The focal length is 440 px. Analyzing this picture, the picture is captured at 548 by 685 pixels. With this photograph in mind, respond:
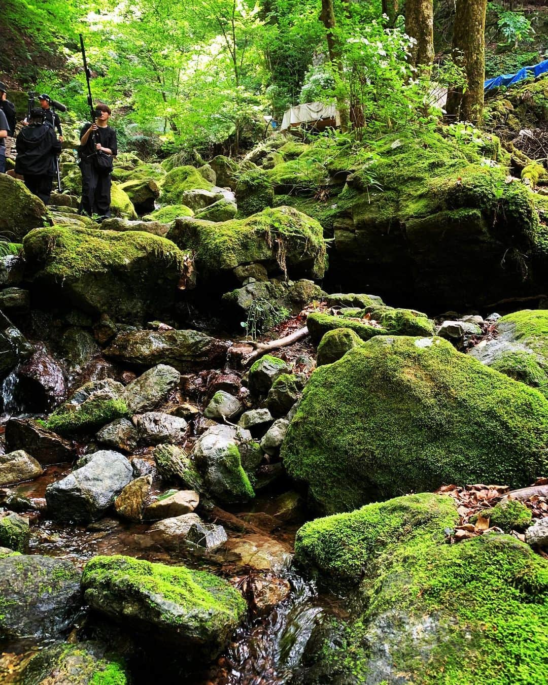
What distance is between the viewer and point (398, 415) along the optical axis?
3.58 metres

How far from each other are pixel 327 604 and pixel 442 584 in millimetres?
897

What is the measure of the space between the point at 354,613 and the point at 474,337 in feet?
14.3

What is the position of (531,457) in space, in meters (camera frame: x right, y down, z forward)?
(1.81, 0.81, 3.09)

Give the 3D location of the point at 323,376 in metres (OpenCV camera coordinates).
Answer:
(0.48, 0.32, 4.22)

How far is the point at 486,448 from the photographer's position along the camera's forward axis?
3.22m

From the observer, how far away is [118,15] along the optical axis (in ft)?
64.7

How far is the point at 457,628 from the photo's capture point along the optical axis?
1844mm

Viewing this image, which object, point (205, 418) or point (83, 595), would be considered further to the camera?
point (205, 418)

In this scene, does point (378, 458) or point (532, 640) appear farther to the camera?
point (378, 458)

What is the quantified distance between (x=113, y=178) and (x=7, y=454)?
13203 millimetres

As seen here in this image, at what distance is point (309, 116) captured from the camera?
1941 cm

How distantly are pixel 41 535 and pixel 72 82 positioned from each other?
2303 centimetres

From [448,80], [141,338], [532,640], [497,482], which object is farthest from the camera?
[448,80]

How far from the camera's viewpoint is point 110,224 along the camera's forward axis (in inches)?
343

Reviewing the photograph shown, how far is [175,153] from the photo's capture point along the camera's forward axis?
18953 millimetres

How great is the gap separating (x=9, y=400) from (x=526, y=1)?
29.1 meters

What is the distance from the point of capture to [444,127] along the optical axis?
28.8ft

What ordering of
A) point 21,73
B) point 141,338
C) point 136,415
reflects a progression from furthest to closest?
point 21,73 → point 141,338 → point 136,415

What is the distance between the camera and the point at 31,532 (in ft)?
11.6

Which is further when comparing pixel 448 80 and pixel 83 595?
pixel 448 80

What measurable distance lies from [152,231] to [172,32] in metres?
15.7

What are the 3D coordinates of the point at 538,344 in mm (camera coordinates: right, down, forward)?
(2693, 23, 4480)
